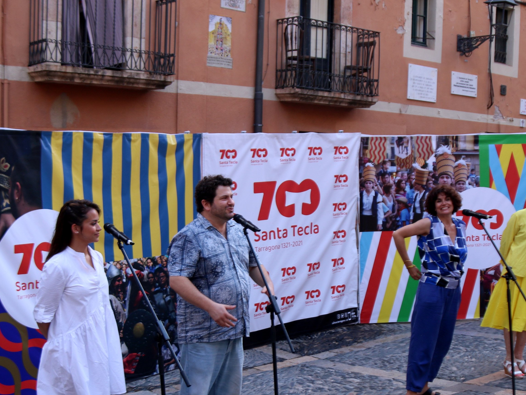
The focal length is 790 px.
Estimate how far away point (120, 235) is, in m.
3.764
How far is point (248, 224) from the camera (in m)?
4.180
